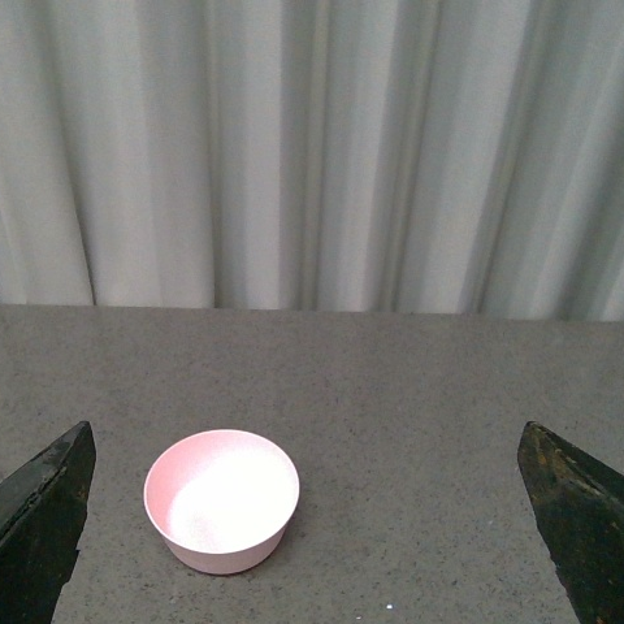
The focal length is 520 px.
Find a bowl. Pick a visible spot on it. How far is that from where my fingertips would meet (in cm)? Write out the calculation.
Where the fingertips would meet: pixel (294, 434), depth ~ 10.0 cm
Bowl: pixel (222, 488), depth ~ 45.7 cm
Ahead = object depth - fingertip depth = 45.7 - 10.0 = 35.7 cm
Right of the fingertips ~ -3.5 cm
Down from the fingertips ~ 12.8 cm
Total distance = sqrt(ahead**2 + right**2 + down**2) = sqrt(35.7**2 + (-3.5)**2 + 12.8**2) = 38.1 cm
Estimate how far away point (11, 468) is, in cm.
48.2
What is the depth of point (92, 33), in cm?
56.9
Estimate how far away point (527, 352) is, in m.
0.65
